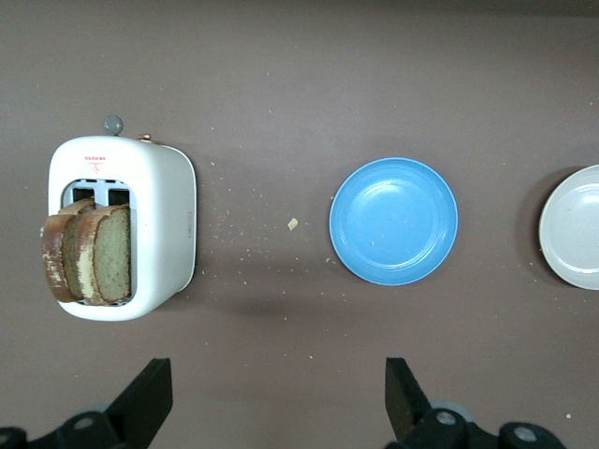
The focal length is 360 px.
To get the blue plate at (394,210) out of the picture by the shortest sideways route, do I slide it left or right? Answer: right
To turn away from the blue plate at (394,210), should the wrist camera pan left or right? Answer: left
